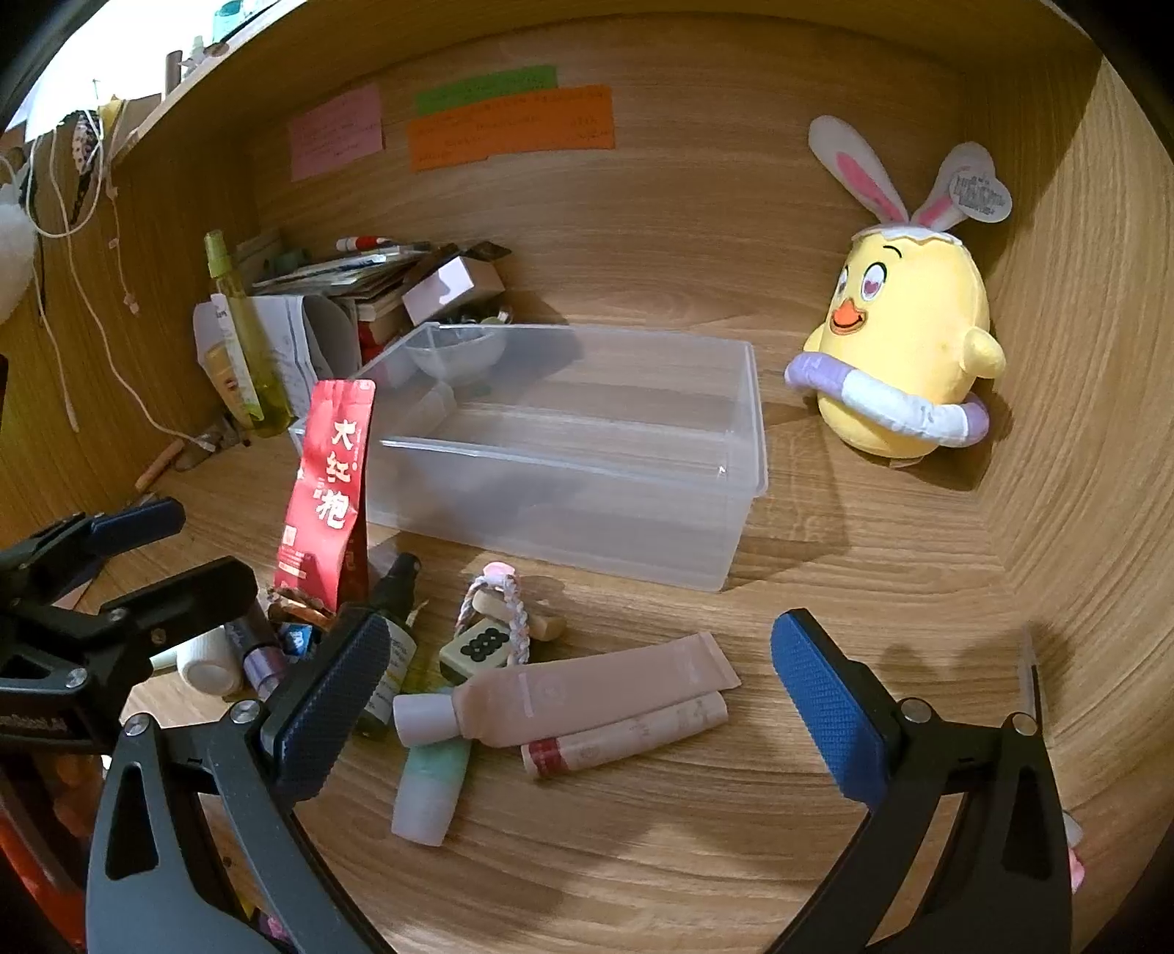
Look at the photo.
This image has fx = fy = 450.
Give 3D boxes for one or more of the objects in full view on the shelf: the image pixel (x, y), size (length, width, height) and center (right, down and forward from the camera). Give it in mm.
- pink squeeze tube: [514, 705]; [140, 27, 31]; [-5, 87, 168] mm

